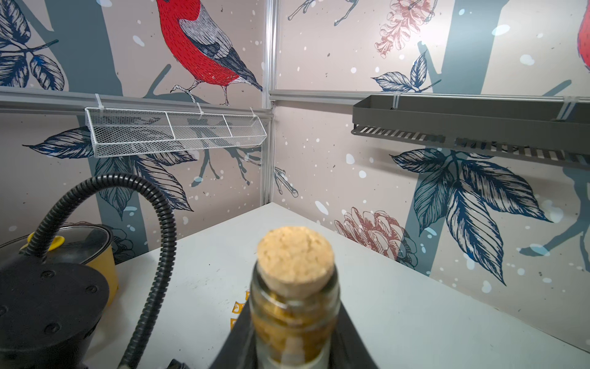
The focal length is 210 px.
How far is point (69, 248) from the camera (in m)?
0.373
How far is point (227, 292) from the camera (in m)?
0.455
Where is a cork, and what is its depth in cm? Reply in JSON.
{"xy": [295, 256], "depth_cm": 6.0}
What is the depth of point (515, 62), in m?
0.418
